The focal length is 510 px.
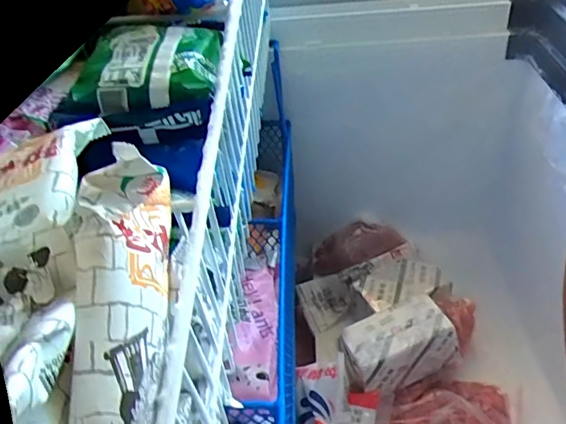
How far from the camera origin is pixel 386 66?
67.3cm

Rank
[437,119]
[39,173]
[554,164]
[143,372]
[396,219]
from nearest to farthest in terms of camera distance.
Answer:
1. [143,372]
2. [39,173]
3. [554,164]
4. [437,119]
5. [396,219]

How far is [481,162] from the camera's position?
0.711 m

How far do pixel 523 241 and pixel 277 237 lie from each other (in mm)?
357

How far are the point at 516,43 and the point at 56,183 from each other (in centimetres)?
58.0

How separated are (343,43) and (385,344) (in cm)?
37.1

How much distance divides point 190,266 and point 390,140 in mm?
572

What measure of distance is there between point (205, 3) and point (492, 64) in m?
0.415

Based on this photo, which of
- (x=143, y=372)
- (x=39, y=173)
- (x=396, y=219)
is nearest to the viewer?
(x=143, y=372)

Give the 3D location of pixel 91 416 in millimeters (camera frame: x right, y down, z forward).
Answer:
(-64, 69, 172)

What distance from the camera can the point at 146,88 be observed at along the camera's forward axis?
32.2 centimetres

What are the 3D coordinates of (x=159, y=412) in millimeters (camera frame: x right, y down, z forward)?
(-46, 75, 191)

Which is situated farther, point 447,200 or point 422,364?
point 447,200

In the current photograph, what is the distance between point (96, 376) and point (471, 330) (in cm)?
55.7

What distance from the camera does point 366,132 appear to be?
742 millimetres

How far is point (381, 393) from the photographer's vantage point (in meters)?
0.577

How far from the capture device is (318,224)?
2.622ft

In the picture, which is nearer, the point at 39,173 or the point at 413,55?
the point at 39,173

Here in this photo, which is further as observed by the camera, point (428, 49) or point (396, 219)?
point (396, 219)

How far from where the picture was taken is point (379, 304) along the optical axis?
0.671 meters

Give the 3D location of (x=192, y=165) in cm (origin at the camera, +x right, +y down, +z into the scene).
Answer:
(-6.2, -3.2, 35.2)

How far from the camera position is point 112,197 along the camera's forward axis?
0.677ft

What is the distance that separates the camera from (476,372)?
0.651m
